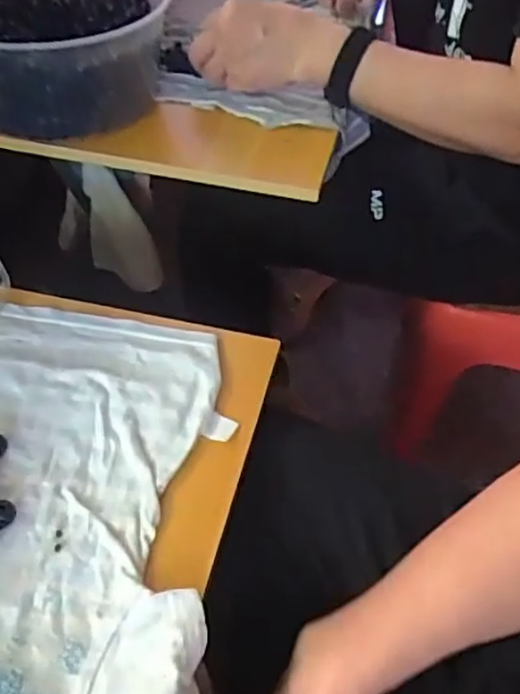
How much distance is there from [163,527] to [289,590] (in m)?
0.121

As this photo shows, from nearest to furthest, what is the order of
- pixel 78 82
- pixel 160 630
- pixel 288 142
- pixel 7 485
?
pixel 160 630, pixel 7 485, pixel 78 82, pixel 288 142

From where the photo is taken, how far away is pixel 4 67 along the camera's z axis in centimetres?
53.8

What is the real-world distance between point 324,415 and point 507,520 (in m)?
0.774

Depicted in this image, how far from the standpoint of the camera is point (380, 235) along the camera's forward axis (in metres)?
0.709

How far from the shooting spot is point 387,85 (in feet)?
1.862

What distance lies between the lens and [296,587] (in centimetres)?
46.2

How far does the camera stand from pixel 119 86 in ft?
1.924

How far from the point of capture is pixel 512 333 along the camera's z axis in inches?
30.64

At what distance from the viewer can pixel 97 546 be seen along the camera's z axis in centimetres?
38.6

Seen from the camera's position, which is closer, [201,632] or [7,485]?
[201,632]

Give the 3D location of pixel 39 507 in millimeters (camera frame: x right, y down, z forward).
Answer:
(-137, 100, 403)

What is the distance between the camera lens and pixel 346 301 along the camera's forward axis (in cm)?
119.6

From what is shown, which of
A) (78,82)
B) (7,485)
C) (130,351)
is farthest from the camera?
(78,82)

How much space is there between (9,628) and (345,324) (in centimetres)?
92.7

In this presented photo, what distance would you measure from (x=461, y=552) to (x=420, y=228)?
0.406 m

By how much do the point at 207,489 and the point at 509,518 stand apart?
0.180 m

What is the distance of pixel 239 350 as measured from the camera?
49.8cm

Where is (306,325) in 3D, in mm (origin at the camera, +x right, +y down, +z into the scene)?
(82, -39, 1174)

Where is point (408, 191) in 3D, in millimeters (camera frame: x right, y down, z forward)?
(156, -164, 700)

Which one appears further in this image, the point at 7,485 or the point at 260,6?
the point at 260,6

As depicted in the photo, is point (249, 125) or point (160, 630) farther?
point (249, 125)

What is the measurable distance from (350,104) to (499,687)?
491mm
